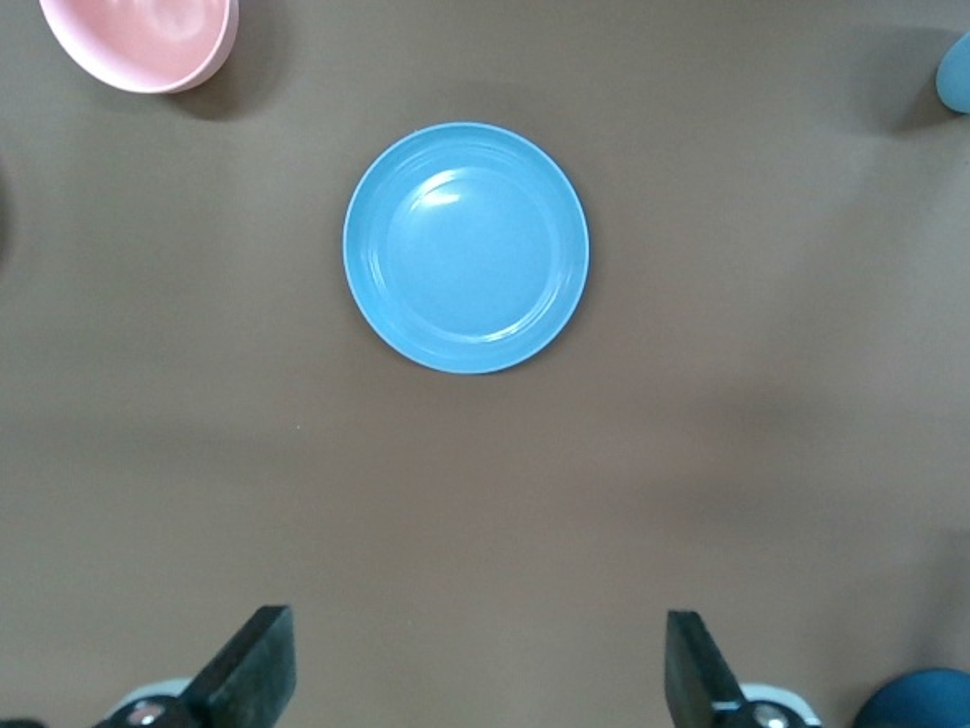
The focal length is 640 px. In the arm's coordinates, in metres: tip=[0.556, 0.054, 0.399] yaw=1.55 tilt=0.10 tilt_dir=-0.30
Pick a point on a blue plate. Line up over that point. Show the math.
Blue plate: pixel (467, 249)
Spot straight below the gripper: (522, 367)
Error right in the image ≈ -0.044 m
Error up in the image ≈ 0.101 m
Image right, in the arm's axes = (cos(yaw), sin(yaw)) = (cos(1.55), sin(1.55)) = (0.021, 1.000)
Image up, in the arm's axes = (-sin(yaw), cos(yaw)) = (-1.000, 0.021)
Move = error right · image right + error up · image up = -0.044 · (0.021, 1.000) + 0.101 · (-1.000, 0.021) = (-0.102, -0.042) m
Target = tip + move = (0.556, 0.054) + (-0.102, -0.042) = (0.454, 0.012) m
Distance to move = √((-0.102)² + (-0.042)²) = 0.110 m
Lined up to begin with (within 0.02 m)? 0.110 ≥ 0.02, so no
